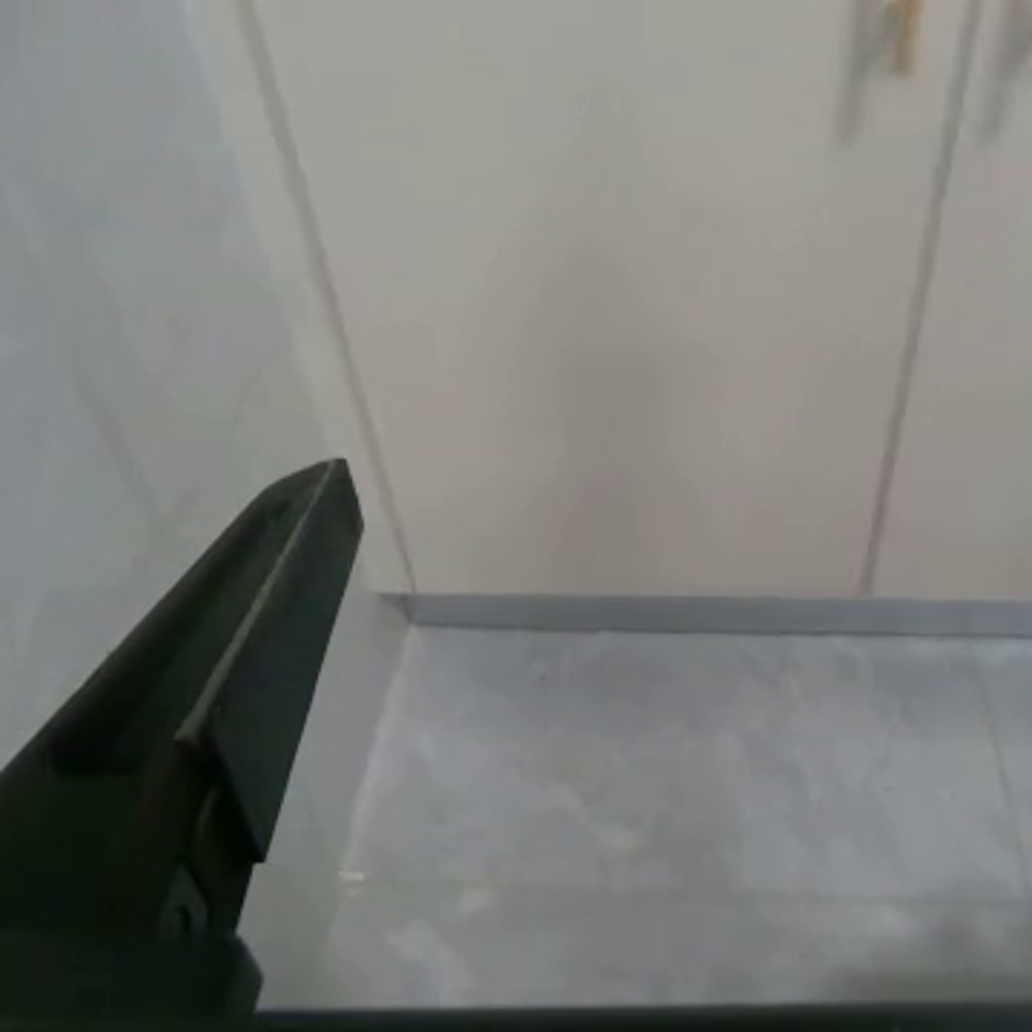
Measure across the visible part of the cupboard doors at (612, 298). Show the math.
Real size ≈ 36.3 cm
Endpoints: (342, 298), (913, 298)
Apparent size = 913 - 342 = 571 px
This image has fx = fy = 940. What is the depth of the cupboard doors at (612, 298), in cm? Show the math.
Distance from the camera = focal length * real size / apparent size = 940 * 36.3 / 571 = 59.8 cm
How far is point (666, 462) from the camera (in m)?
0.682
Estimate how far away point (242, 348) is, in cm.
56.9
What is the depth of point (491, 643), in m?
0.881
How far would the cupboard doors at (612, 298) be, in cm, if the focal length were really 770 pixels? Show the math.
Distance from the camera = focal length * real size / apparent size = 770 * 36.3 / 571 = 49.0 cm
